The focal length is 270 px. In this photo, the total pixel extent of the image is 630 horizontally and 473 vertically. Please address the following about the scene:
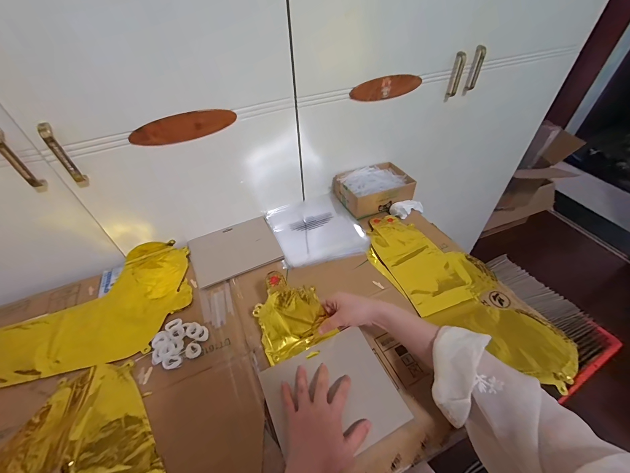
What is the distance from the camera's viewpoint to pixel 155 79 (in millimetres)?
593

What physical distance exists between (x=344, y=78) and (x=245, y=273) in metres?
0.481

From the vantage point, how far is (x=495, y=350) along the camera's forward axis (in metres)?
0.494

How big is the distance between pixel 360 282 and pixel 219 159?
440 millimetres

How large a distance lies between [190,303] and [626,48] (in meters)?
2.855

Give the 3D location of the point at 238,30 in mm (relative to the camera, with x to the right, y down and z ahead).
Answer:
(-164, -441, 589)

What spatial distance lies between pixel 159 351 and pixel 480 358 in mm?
515

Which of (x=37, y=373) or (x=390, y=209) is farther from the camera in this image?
(x=390, y=209)

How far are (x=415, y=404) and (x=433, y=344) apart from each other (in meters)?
0.116

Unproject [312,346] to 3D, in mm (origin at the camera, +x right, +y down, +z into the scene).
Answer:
(-4, 199, 500)

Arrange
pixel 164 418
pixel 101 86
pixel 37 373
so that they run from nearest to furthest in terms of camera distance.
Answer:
pixel 164 418
pixel 37 373
pixel 101 86

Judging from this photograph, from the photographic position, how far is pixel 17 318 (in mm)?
564

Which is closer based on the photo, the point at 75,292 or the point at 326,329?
the point at 326,329

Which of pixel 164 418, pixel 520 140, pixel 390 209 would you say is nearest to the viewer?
pixel 164 418

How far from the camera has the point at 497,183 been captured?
1.325 meters

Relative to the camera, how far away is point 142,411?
432mm

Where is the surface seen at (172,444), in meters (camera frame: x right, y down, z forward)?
(-0.207, 0.303, 0.403)

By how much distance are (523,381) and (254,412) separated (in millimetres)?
376

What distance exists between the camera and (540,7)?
87.8 centimetres

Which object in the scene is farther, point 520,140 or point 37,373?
point 520,140

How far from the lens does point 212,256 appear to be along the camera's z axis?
2.171 ft

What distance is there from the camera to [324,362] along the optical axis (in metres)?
0.482

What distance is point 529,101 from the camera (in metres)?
1.019
